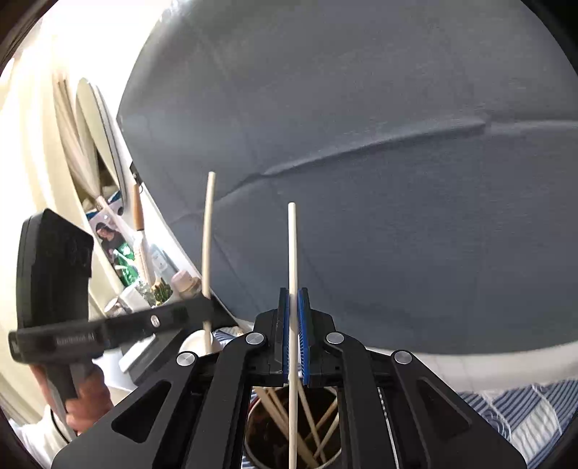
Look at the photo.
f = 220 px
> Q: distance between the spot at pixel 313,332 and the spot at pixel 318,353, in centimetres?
1.2 cm
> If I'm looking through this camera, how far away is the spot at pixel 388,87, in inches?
4.6 in
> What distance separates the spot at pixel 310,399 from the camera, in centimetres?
17.2 cm
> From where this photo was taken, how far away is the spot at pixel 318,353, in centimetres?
7.6 cm
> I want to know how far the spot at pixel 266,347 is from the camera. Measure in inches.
3.1 in
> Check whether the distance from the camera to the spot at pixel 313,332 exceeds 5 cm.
Yes
